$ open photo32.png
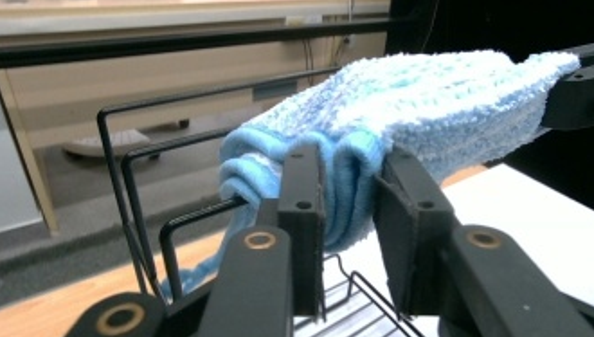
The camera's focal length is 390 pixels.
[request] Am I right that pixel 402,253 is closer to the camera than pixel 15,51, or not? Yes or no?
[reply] yes
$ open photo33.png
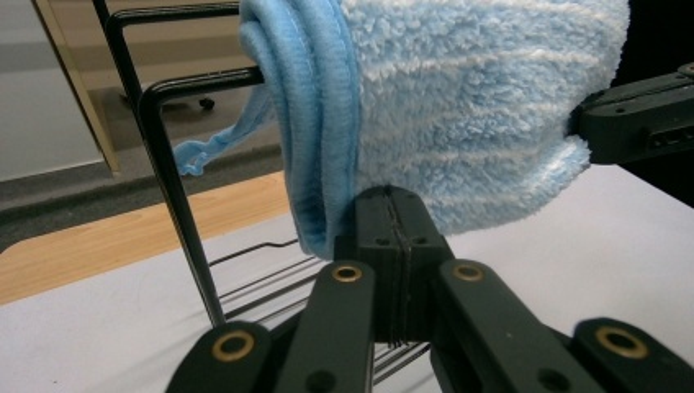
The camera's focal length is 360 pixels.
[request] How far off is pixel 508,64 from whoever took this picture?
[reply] approximately 103 millimetres
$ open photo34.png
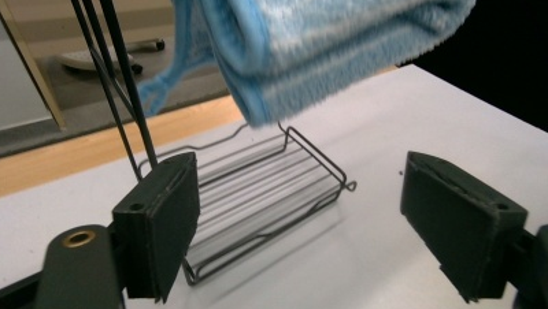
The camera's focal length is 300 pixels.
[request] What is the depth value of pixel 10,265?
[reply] approximately 267 millimetres
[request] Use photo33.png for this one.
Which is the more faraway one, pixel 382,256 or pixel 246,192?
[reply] pixel 246,192
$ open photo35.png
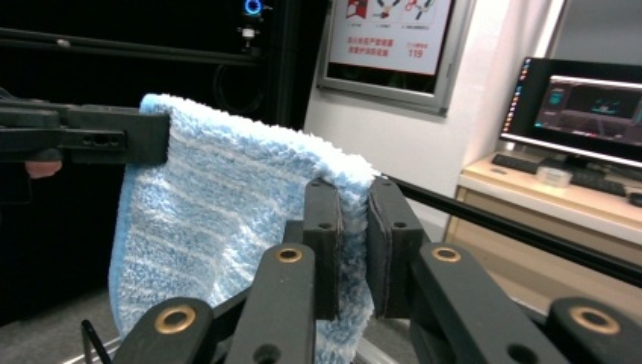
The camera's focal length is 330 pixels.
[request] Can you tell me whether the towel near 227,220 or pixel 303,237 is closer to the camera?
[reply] pixel 303,237
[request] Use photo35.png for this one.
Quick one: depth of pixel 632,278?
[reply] approximately 710 millimetres
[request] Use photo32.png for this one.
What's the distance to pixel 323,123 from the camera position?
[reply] approximately 107 millimetres
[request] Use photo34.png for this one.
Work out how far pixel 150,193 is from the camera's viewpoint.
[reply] approximately 71 millimetres
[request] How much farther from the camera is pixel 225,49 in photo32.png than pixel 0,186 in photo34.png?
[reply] 1057 millimetres
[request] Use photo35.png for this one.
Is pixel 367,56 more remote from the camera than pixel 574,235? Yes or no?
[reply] yes
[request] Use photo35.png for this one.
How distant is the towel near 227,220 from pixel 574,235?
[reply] approximately 1199 millimetres
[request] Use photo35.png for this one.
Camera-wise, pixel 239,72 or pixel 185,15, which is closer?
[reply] pixel 185,15
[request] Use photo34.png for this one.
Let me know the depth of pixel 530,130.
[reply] approximately 538 millimetres
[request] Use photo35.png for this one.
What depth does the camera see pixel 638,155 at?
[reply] approximately 1175 millimetres
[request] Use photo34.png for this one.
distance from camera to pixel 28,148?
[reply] approximately 1172 millimetres
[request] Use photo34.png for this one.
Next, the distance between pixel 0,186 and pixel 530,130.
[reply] approximately 820 millimetres
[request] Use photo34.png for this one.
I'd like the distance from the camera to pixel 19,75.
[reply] approximately 1077 millimetres
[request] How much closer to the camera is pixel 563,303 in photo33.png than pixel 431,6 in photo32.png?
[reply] 980 millimetres
